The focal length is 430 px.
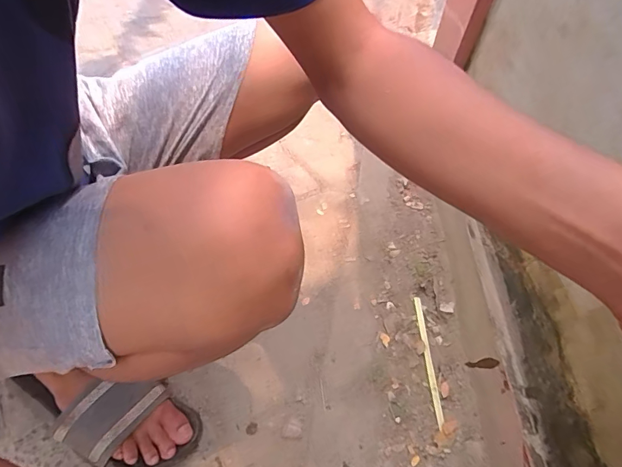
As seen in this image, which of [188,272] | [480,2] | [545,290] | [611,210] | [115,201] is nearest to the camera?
[611,210]

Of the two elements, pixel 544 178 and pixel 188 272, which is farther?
pixel 188 272

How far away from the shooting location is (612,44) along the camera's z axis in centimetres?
44.9

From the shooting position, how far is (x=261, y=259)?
268 mm

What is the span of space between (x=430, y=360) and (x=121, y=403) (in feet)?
1.438

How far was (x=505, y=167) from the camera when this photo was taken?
222 mm

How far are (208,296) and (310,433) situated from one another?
38.4cm

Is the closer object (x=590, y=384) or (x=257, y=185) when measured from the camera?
(x=257, y=185)

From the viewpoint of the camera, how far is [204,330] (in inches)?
11.10

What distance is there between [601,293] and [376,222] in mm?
694

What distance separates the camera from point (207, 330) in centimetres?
28.2

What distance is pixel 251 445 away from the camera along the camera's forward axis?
0.560m

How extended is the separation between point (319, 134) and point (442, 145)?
912 millimetres

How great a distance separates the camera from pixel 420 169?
0.279m

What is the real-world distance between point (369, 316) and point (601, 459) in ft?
1.197

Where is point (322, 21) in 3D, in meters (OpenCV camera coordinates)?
(0.008, -0.152, 0.306)

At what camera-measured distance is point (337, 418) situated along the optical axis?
1.912 ft

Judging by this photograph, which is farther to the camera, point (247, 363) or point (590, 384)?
point (247, 363)

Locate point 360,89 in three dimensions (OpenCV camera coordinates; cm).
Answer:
(3.5, -10.3, 30.4)

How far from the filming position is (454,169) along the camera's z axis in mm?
253

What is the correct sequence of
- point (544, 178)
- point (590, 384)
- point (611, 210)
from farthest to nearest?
point (590, 384) > point (544, 178) > point (611, 210)

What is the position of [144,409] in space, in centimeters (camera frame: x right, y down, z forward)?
(-20.8, 22.0, 53.2)

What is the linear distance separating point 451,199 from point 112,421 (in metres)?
0.479
